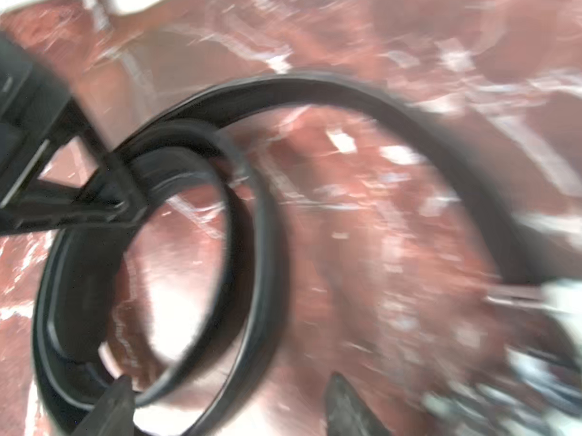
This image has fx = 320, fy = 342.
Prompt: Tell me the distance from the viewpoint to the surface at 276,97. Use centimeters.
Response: 18.2 centimetres

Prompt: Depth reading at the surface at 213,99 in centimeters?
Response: 16.0 centimetres

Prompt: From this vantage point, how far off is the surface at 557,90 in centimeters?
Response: 17.3 centimetres

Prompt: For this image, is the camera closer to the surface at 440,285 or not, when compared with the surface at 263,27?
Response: yep

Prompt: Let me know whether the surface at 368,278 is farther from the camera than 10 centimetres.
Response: yep

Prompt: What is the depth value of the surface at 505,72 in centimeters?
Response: 17.8 centimetres

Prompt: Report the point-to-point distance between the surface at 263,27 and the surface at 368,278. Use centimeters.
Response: 15.4 centimetres

